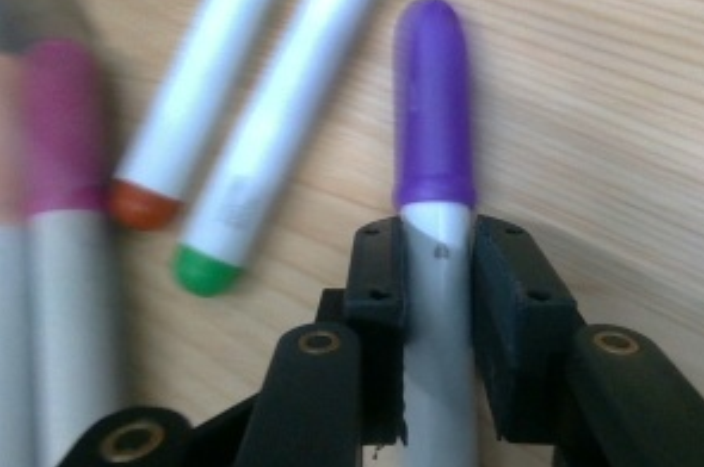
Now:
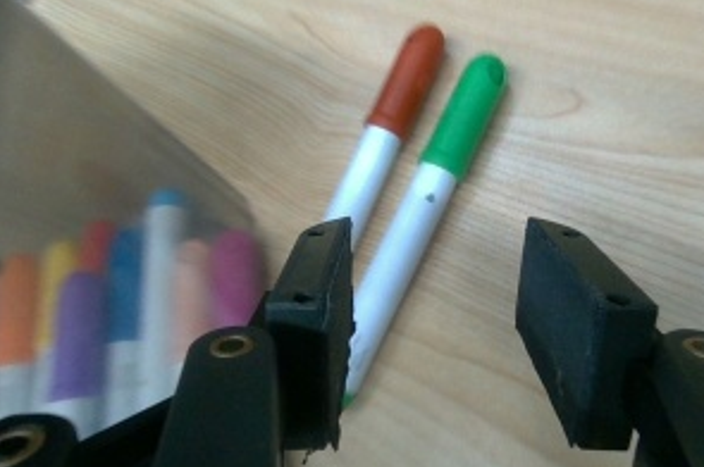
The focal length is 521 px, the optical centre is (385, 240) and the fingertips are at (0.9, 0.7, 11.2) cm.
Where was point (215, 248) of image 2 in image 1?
[30, 67]
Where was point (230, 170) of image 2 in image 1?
out of view
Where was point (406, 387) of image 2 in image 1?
[315, 257]
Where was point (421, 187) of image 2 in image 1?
out of view
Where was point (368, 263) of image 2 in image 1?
[256, 88]
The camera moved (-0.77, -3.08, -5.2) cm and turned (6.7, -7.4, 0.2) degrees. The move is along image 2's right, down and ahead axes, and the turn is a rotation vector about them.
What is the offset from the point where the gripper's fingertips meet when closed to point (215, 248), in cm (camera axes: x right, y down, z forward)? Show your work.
Match in image 1: (30, 67)
Lens distortion: small
With the camera's turn undone = (30, 67) rotated by (-6.7, 7.4, -0.2) degrees = (129, 143)
Shift in y = 143 - 248 = -105 px
Pixels from centre = 143 - 240 = -97 px
Depth = (focal length * move down - pixels from centre * move ahead) / shift = (521 * (-3.08) - (-97) * (-5.2)) / (-105) = (-1604.68 - 504.4) / (-105) = -2109.08 / (-105) = 20.1 cm
Right of the camera = (x - centre x) * depth / focal length = (215 - 385) * 20.1 / 521 = -6.6 cm
Down from the camera = (y - centre y) * depth / focal length = (248 - 240) * 20.1 / 521 = 0.3 cm
From the fingertips = (right, down, depth) - fingertips = (-6.6, 0.3, 20.1) - (0.9, 0.7, 11.2) = (-7.5, -0.4, 8.9) cm
Would closing now pinch that exact spot? no
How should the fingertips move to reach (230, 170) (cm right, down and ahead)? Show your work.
Match in image 1: out of view, so can't triangulate
Estimated depth: about 22.7 cm
Right of the camera = (x - centre x) * depth / focal length = (230 - 385) * 22.7 / 521 = -6.8 cm
Down from the camera = (y - centre y) * depth / focal length = (170 - 240) * 22.7 / 521 = -3.0 cm
From the fingertips = (right, down, depth) - fingertips = (-6.8, -3.0, 22.7) - (0.9, 0.7, 11.2) = (-7.7, -3.7, 11.5) cm
Would closing now pinch that exact spot? no
